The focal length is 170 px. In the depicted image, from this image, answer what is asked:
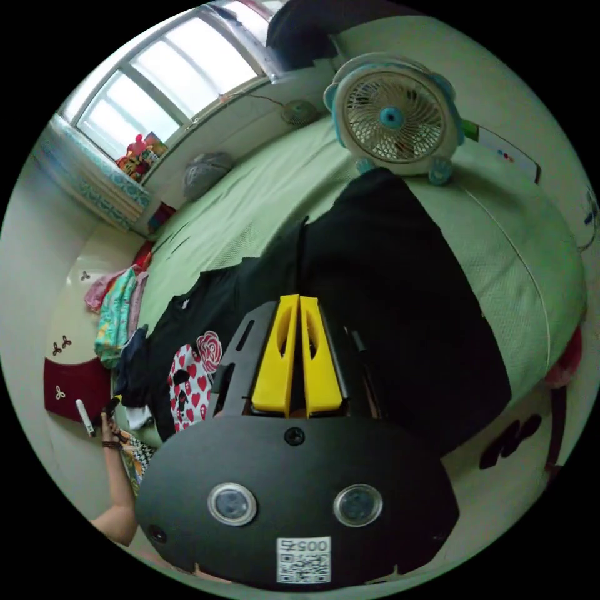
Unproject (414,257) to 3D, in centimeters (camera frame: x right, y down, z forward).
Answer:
(10.4, -4.4, 13.8)

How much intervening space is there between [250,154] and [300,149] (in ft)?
1.839

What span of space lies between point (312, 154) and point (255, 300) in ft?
1.984

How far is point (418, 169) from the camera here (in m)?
0.239

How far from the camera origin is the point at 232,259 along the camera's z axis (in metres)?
0.416

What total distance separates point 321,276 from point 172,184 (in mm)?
1507

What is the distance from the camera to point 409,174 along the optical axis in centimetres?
26.6

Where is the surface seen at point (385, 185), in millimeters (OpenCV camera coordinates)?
(88, -124, 146)

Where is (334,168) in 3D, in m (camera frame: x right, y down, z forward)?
(0.080, -0.337, 0.353)

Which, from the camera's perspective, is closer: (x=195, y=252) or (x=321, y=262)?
(x=321, y=262)

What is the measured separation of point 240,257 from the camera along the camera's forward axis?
401mm

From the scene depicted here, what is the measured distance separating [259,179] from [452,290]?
2.434ft

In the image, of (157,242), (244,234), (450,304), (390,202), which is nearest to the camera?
(450,304)

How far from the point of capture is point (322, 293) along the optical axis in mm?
178

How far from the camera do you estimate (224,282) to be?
0.394 metres

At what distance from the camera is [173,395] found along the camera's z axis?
14.11 inches

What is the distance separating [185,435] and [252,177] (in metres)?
0.864

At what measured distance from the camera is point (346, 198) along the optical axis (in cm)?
17.8

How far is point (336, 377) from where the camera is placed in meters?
0.070

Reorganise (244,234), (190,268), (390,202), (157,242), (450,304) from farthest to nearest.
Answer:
(157,242), (190,268), (244,234), (390,202), (450,304)

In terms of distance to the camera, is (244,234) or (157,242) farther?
(157,242)

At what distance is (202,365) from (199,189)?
3.716ft

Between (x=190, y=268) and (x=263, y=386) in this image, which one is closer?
(x=263, y=386)
